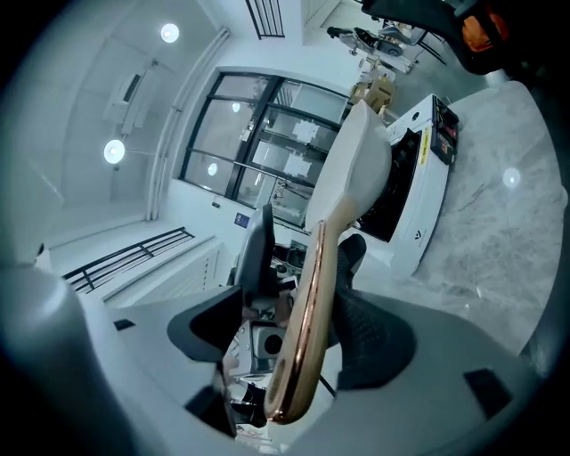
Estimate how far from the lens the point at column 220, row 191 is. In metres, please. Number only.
3.011

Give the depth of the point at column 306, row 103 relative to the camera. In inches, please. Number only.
91.2

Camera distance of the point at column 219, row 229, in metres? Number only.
2.950

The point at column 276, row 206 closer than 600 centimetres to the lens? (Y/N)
Y

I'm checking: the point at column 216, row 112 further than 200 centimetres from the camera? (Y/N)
Y

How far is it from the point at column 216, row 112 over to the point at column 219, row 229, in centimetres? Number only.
296.6

